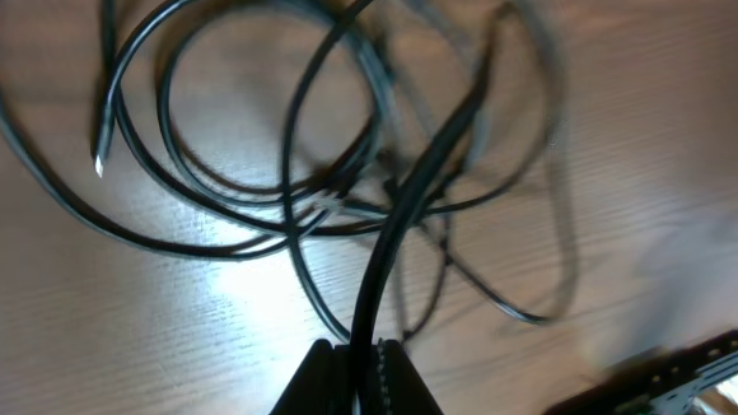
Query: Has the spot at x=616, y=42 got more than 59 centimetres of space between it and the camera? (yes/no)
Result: no
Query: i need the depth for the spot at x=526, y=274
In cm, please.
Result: I'd say 32.3 centimetres.
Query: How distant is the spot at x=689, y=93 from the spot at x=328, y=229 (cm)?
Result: I get 27.7 centimetres.
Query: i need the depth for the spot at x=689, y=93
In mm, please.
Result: Estimated at 302 millimetres.
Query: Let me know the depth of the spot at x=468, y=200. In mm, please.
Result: Estimated at 271 millimetres.
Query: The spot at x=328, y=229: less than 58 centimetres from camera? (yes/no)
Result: yes
